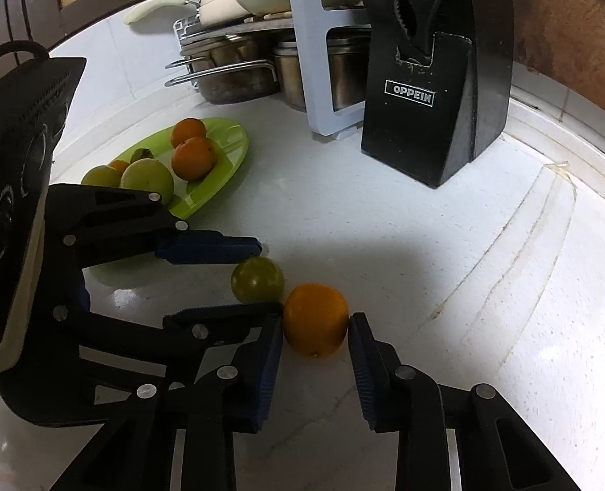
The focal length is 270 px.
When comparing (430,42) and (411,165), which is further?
(411,165)

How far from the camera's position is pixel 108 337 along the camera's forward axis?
3.14 inches

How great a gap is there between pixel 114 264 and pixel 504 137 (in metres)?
0.417

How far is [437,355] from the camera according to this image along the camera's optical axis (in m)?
0.117

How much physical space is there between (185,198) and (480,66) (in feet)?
0.803

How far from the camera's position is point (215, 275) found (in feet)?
0.553

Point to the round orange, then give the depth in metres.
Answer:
(315, 319), 0.111 metres

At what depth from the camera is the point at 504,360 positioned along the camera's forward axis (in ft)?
0.346

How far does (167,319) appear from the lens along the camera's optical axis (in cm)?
10.3

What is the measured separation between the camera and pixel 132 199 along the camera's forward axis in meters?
0.131

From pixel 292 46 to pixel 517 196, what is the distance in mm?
270

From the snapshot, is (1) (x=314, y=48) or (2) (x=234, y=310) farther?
(1) (x=314, y=48)

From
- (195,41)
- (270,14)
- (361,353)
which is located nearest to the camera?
(361,353)

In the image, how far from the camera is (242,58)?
31.6 centimetres

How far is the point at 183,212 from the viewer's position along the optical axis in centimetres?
18.5

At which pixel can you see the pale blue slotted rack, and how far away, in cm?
[315,74], 19.0 cm

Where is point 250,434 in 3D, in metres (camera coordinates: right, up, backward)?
(-0.025, -0.089, -0.105)

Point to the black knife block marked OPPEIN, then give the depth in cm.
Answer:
[431,88], 14.6 cm

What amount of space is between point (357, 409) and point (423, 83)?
19.8cm

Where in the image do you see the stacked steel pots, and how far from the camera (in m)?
(231, 70), 0.305 m

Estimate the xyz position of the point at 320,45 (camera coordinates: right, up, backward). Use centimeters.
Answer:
(1.2, 15.8, -17.4)
